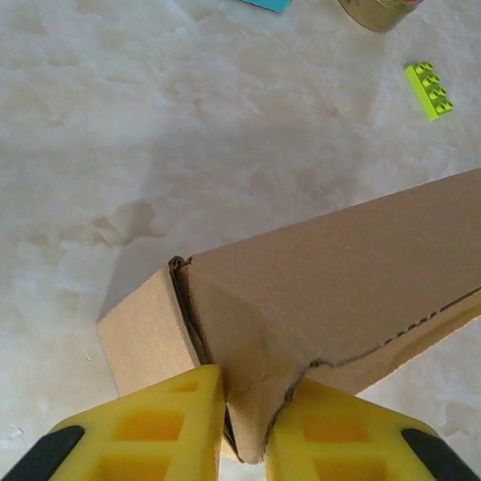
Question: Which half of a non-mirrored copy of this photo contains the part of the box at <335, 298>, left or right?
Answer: right

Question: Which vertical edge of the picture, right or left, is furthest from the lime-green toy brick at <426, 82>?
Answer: left

